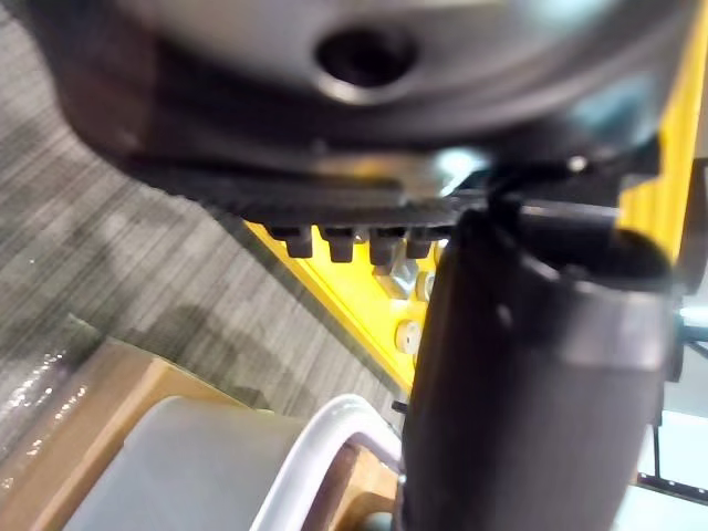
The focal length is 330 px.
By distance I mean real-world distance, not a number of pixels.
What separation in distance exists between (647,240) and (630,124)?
1.9 centimetres

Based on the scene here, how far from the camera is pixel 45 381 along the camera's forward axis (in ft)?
1.783

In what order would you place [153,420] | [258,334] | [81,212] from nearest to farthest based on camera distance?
[153,420] → [81,212] → [258,334]

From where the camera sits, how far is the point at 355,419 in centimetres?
30.9

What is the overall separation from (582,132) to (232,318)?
869mm

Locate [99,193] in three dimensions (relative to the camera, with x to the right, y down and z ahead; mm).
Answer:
(-477, -160, 582)

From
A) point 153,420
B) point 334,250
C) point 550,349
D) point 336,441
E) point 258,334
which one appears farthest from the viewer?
point 258,334

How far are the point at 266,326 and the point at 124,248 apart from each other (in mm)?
386

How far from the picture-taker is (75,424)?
481mm

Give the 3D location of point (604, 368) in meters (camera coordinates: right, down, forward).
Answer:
(0.032, 0.012, 0.045)

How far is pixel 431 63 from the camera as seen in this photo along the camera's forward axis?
0.139ft

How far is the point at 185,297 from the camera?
72.4 cm

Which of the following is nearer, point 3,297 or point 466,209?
point 466,209

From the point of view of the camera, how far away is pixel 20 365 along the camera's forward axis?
51.5cm

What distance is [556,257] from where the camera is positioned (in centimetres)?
4.9

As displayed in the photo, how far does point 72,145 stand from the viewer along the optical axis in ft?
1.788

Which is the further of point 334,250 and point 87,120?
point 334,250

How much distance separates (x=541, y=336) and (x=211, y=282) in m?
0.824

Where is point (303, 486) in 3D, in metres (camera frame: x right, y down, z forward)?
(-0.052, 0.163, 0.265)

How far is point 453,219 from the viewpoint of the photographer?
0.073m

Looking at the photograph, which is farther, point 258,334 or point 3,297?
point 258,334

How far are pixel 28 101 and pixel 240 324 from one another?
1.834 ft

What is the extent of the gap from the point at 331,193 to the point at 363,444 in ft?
1.021
